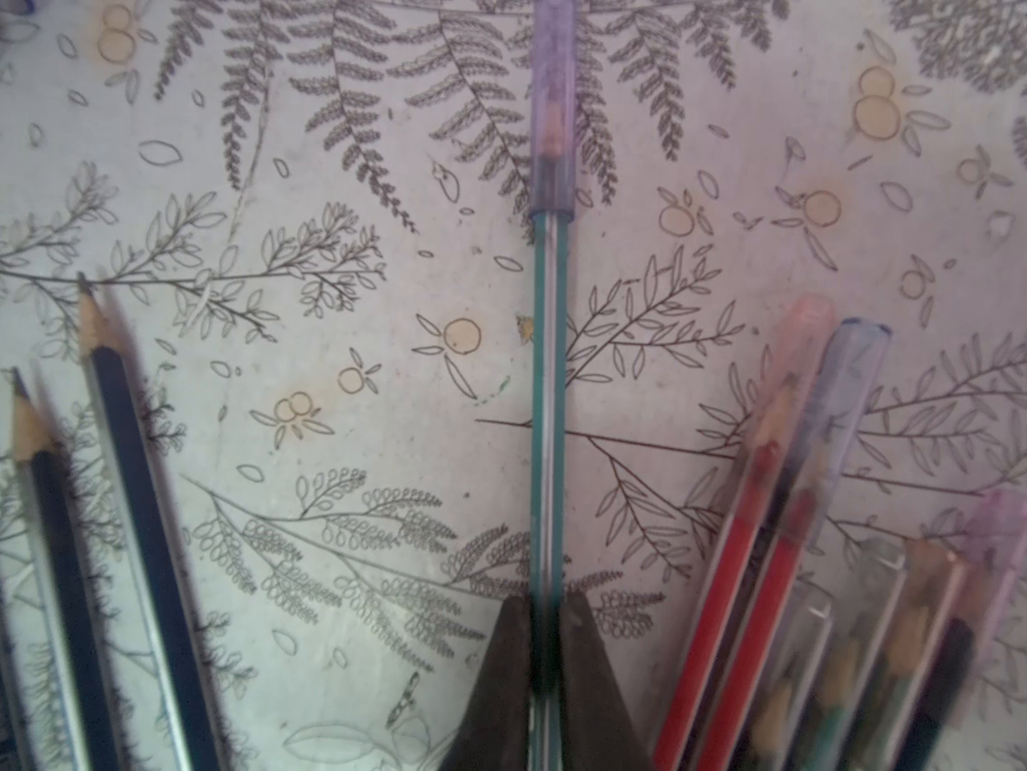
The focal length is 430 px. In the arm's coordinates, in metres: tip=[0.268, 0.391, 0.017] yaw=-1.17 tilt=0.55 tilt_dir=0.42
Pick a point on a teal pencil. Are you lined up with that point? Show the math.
Teal pencil: pixel (547, 373)
Where the gripper would land: (545, 618)
Error right in the image ≈ 0.000 m
Error up in the image ≈ 0.051 m
Image right, in the arm's axes = (cos(yaw), sin(yaw)) = (cos(-1.17), sin(-1.17)) = (0.390, -0.921)
Image up, in the arm's axes = (-sin(yaw), cos(yaw)) = (0.921, 0.390)
Move = error right × image right + error up × image up = 0.000 × (0.390, -0.921) + 0.051 × (0.921, 0.390) = (0.047, 0.020) m
New position = tip + move = (0.268, 0.391) + (0.047, 0.020) = (0.315, 0.411) m
Length of the move = √(0.047² + 0.020²) = 0.051 m
Lined up (within 0.02 m)? 0.051 ≥ 0.02, so no
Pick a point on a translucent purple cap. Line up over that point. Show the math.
Translucent purple cap: pixel (552, 106)
Where the gripper would land: (545, 618)
Error right in the image ≈ 0.001 m
Error up in the image ≈ 0.108 m
Image right, in the arm's axes = (cos(yaw), sin(yaw)) = (cos(-1.17), sin(-1.17)) = (0.390, -0.921)
Image up, in the arm's axes = (-sin(yaw), cos(yaw)) = (0.921, 0.390)
Move = error right × image right + error up × image up = 0.001 × (0.390, -0.921) + 0.108 × (0.921, 0.390) = (0.100, 0.041) m
New position = tip + move = (0.268, 0.391) + (0.100, 0.041) = (0.368, 0.432) m
Length of the move = √(0.100² + 0.041²) = 0.108 m
Lined up to begin with (within 0.02 m)? 0.108 ≥ 0.02, so no
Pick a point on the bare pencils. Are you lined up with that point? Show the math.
Bare pencils: pixel (133, 508)
Where the gripper would land: (545, 618)
Error right in the image ≈ -0.092 m
Error up in the image ≈ 0.023 m
Image right, in the arm's axes = (cos(yaw), sin(yaw)) = (cos(-1.17), sin(-1.17)) = (0.390, -0.921)
Image up, in the arm's axes = (-sin(yaw), cos(yaw)) = (0.921, 0.390)
Move = error right × image right + error up × image up = -0.092 × (0.390, -0.921) + 0.023 × (0.921, 0.390) = (-0.015, 0.094) m
New position = tip + move = (0.268, 0.391) + (-0.015, 0.094) = (0.253, 0.485) m
Length of the move = √((-0.015)² + 0.094²) = 0.095 m
Lined up (within 0.02 m)? 0.095 ≥ 0.02, so no
